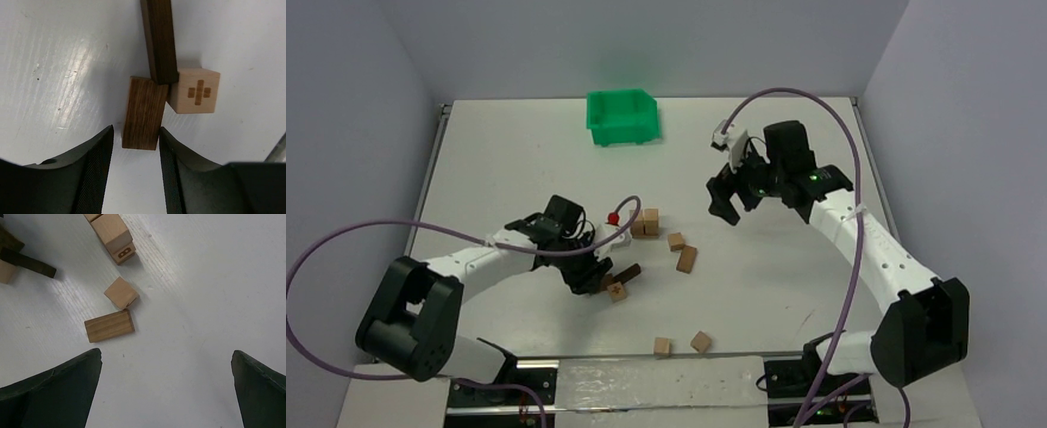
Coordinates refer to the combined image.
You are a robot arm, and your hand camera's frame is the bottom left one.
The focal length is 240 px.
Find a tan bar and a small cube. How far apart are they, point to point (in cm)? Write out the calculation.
Tan bar: at (109, 325), depth ≈ 31.2 cm
Small cube: at (121, 292), depth ≈ 29.7 cm
Offset across the image ≈ 4.5 cm
Depth offset = 31.2 - 29.7 = 1.5 cm
Distance = √(offset across the image² + depth offset²) = √(4.5² + 1.5²) = 4.7 cm
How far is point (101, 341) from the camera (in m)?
0.325
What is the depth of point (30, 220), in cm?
32.8
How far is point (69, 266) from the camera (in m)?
0.327
